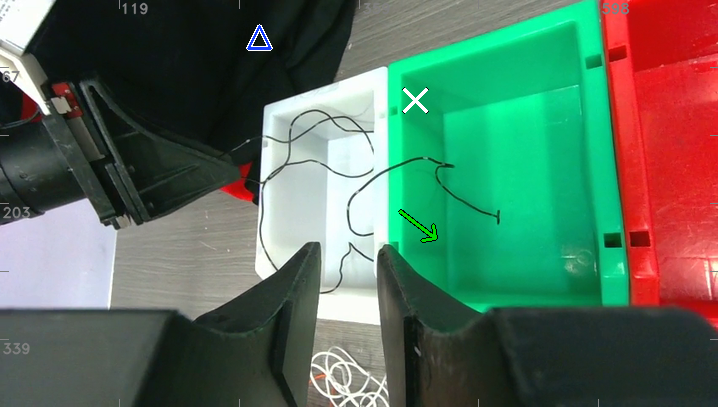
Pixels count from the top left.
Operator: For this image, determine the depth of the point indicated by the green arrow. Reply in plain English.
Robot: The depth is 26.6 cm.
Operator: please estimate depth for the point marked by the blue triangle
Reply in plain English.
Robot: Maybe 36.1 cm.
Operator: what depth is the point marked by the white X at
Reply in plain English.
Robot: Close to 25.9 cm.
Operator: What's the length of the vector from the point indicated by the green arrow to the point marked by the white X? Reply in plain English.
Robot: ~9.9 cm
